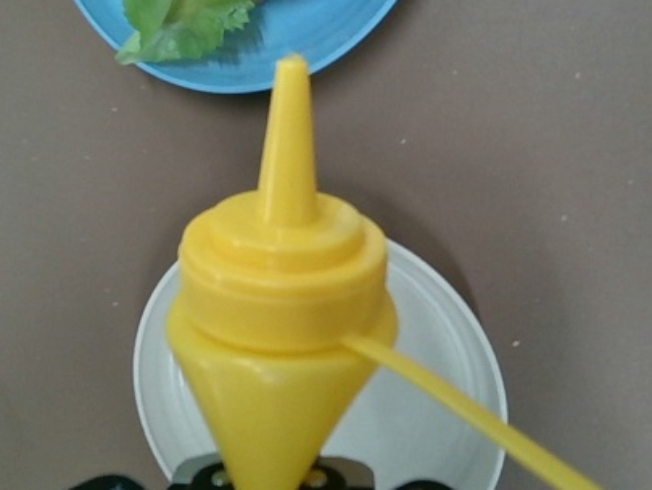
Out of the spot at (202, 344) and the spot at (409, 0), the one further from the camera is the spot at (409, 0).
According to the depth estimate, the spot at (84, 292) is 14.9 in from the camera.
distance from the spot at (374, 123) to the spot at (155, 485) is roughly 10.3 in
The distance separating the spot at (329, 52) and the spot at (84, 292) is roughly 8.4 in.
